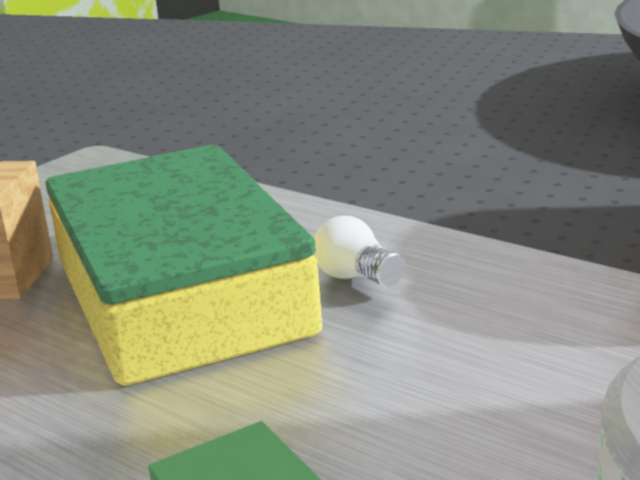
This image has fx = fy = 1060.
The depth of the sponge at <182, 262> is 31.0 centimetres.
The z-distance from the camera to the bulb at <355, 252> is 35.2 centimetres.
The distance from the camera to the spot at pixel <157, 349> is 31.2 centimetres.
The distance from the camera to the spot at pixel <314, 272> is 32.3 centimetres.
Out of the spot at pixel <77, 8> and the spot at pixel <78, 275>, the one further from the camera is the spot at pixel <77, 8>.
